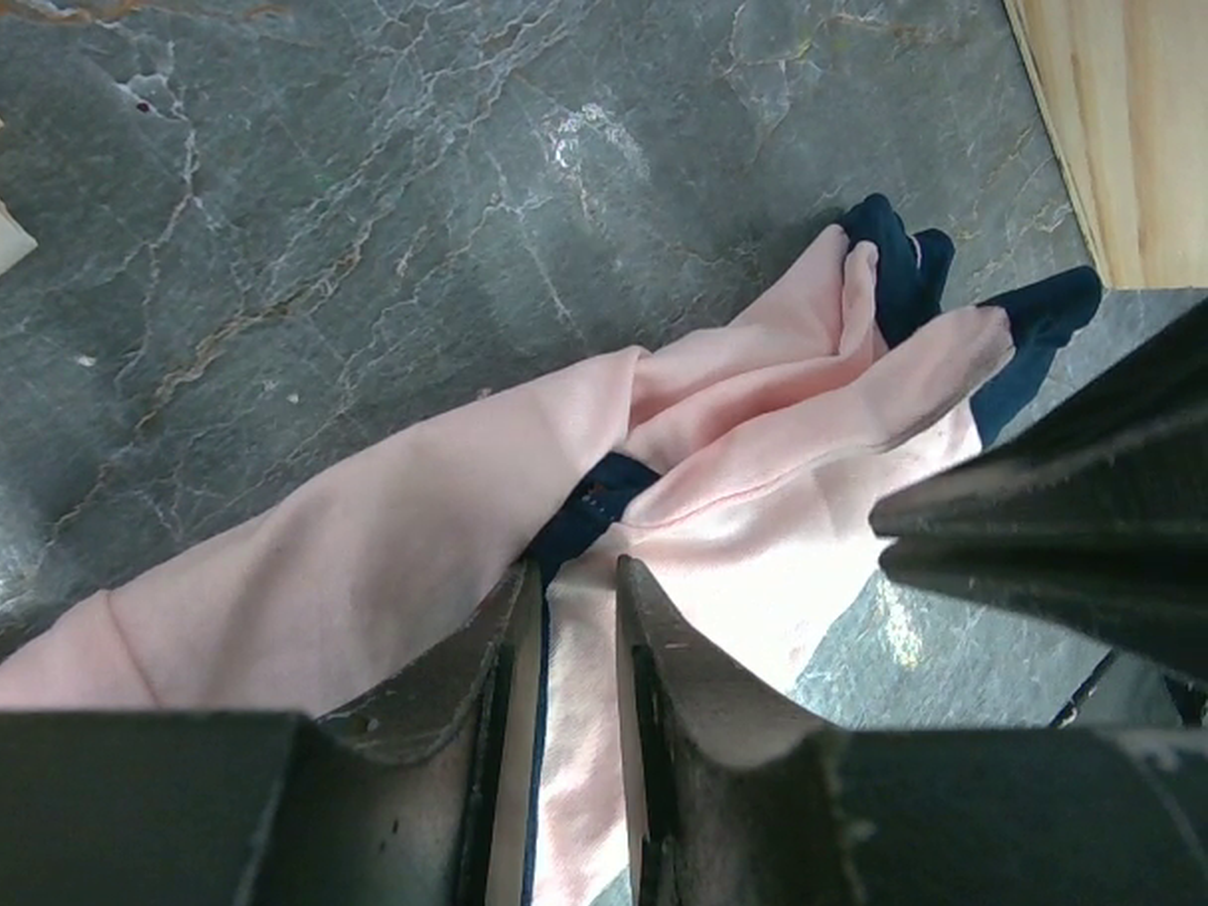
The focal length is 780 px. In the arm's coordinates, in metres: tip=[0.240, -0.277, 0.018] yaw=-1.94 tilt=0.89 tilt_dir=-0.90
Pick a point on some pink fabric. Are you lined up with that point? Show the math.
Pink fabric: at (777, 418)
Spot straight below the gripper: (574, 577)
Gap right in the image: about 0.033 m
Gap up in the image: about 0.030 m
Image right, in the arm's axes = (cos(yaw), sin(yaw)) = (cos(-1.94), sin(-1.94)) = (-0.361, -0.933)
Image up, in the arm's axes = (-sin(yaw), cos(yaw)) = (0.933, -0.361)
Move = gap right * image right + gap up * image up = 0.033 * (-0.361, -0.933) + 0.030 * (0.933, -0.361) = (0.016, -0.042) m
Goal = tip + move = (0.240, -0.277) + (0.016, -0.042) = (0.256, -0.319) m
Length of the move = sqrt(0.016^2 + (-0.042)^2) = 0.045 m
Lined up (within 0.02 m)? 0.045 >= 0.02, so no
